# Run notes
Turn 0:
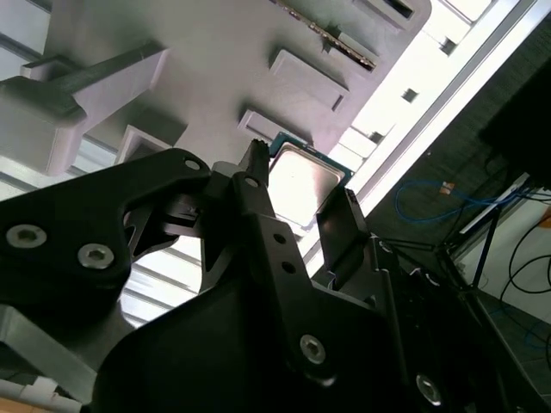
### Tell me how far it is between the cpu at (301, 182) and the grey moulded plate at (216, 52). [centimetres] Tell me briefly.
Roughly 14.1 cm in a straight line.

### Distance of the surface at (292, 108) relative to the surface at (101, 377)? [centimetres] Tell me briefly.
Around 22.9 cm.

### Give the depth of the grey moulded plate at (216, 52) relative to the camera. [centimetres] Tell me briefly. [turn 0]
Its depth is about 23.7 cm.

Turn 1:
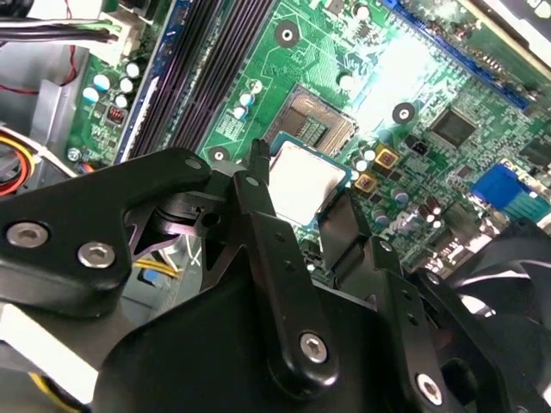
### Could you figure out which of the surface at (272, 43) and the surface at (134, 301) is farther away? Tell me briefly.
The surface at (134, 301) is further.

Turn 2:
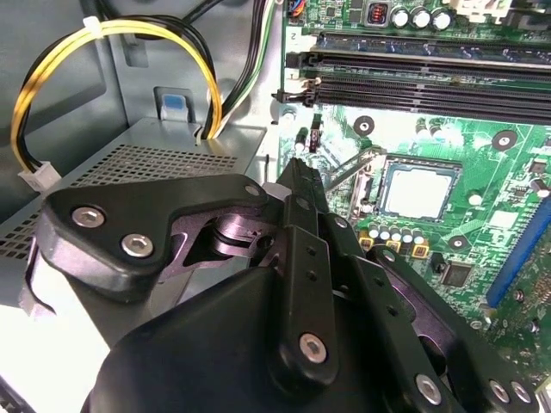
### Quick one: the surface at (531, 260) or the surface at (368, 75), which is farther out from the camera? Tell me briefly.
The surface at (531, 260), by depth.

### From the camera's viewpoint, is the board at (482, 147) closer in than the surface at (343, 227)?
no

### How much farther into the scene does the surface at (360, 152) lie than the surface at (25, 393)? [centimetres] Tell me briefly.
6.2 cm behind.

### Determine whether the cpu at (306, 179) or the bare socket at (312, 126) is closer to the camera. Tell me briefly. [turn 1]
It's the cpu.

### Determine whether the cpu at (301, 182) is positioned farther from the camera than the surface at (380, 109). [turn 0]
no

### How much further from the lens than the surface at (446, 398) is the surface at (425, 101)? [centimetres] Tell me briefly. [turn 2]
11.1 cm farther.

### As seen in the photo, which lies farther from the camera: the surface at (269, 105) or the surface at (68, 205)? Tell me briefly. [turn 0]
The surface at (269, 105) is the more distant one.

